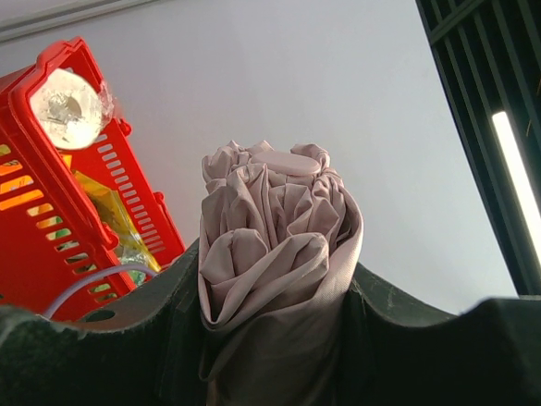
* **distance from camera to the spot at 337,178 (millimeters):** 119
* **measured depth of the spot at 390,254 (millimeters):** 795
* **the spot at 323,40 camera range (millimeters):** 783
